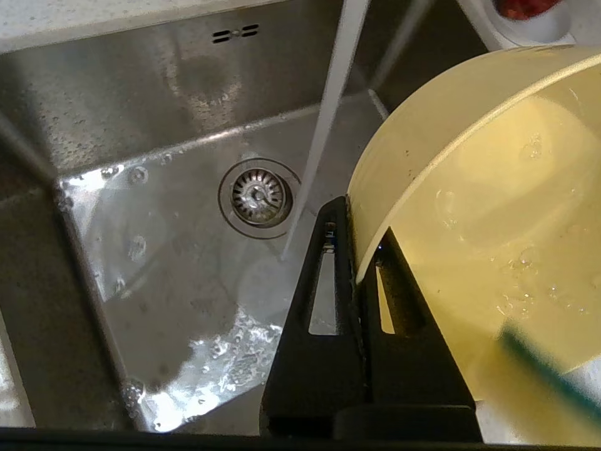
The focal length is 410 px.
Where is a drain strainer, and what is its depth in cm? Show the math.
Position in the image: (258, 182)
Endpoints: (245, 234), (267, 159)
Span in pixels = √((267 - 245)² + (234 - 159)²) = 78 px
Physical span ≈ 11.2 cm
Distance from the camera = focal length · physical span / span in pixels = 410 · 11.2 / 78 = 58.9 cm
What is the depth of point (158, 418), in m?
0.455
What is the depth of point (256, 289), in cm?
52.0
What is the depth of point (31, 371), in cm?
27.3
